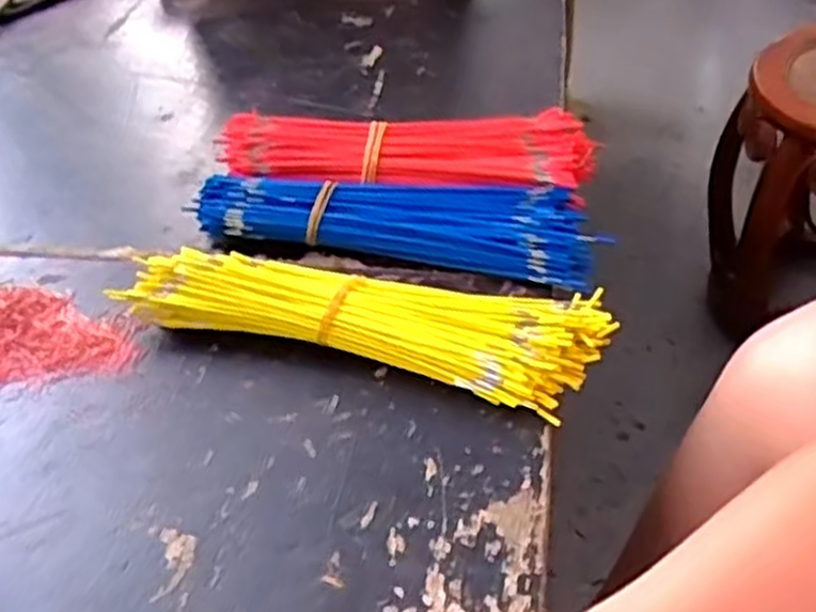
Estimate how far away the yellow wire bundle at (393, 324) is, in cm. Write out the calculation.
Edges: (104, 293), (607, 346)
True span ≈ 28.2 cm
Span in the image = √((607 − 104)² + (346 − 293)²) = 506 px
Focal length ≈ 850 px
Distance = focal length × true span ÷ span in the image = 850 × 28.2 ÷ 506 = 47.4 cm
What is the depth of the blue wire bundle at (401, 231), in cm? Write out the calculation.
Edges: (206, 179), (609, 242)
True span ≈ 26.2 cm
Span in the image = √((609 − 206)² + (242 − 179)²) = 408 px
Distance = focal length × true span ÷ span in the image = 850 × 26.2 ÷ 408 = 54.6 cm
